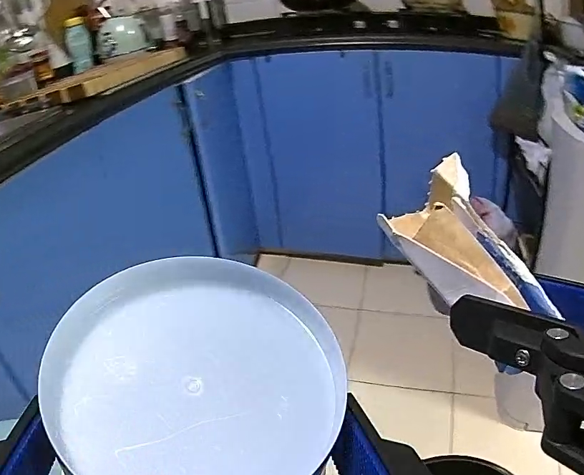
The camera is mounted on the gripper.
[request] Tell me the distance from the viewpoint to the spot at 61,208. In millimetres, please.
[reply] It's 648 mm away.
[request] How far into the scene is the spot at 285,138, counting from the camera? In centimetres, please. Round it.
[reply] The depth is 142 cm.
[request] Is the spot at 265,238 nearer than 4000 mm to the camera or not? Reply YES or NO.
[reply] YES
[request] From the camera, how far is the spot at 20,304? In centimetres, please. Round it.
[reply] 56 cm, roughly.
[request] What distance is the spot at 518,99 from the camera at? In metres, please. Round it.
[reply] Around 1.08 m.
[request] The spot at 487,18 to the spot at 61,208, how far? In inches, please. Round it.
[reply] About 60 in apart.
